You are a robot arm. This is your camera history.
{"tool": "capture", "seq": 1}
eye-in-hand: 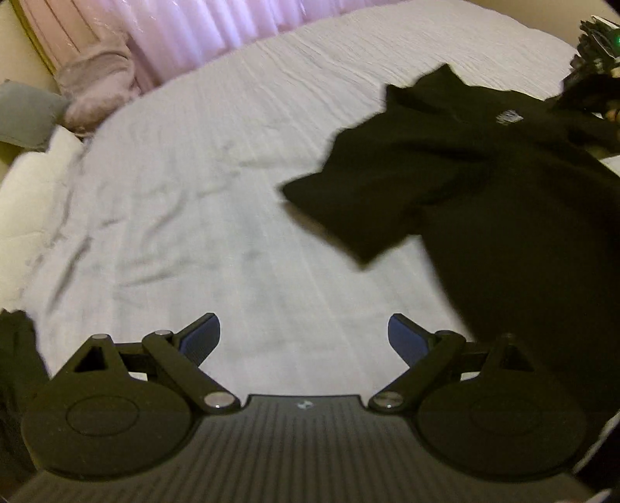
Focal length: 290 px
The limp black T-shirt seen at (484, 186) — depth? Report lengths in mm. About 336 mm
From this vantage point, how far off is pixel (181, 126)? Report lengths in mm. About 660 mm
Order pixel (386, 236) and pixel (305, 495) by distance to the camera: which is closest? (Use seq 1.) Pixel (305, 495)
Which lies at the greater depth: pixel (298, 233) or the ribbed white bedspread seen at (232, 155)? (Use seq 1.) The ribbed white bedspread seen at (232, 155)
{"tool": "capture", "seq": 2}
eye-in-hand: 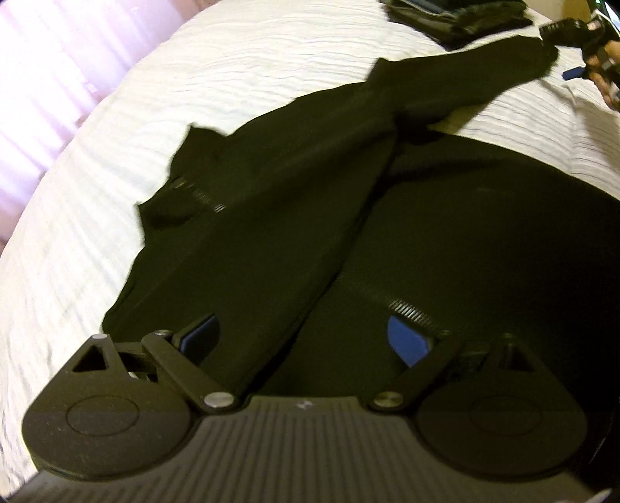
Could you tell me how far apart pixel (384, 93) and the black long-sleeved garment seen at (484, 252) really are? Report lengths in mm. About 230 mm
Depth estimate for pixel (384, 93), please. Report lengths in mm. About 317 mm
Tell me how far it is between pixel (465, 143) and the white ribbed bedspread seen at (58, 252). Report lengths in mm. About 745 mm
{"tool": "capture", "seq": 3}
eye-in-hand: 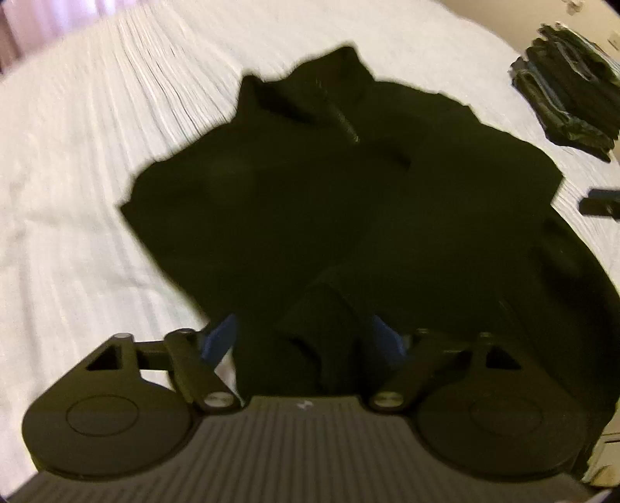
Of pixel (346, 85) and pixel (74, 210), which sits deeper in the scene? Pixel (346, 85)
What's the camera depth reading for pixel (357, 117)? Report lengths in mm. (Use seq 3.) About 308 mm
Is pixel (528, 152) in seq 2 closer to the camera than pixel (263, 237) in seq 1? Yes
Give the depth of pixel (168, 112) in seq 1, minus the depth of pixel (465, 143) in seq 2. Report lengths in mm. 487 mm
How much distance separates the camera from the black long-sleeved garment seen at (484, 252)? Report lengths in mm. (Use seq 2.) About 220 mm
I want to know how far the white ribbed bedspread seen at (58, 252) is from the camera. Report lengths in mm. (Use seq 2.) About 451 mm
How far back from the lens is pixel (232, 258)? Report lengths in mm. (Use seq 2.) About 297 mm
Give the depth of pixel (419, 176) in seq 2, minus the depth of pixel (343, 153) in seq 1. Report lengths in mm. -162 mm
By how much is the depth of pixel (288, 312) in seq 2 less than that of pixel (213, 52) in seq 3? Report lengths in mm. 118 mm
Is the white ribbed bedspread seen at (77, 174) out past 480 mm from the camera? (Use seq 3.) No
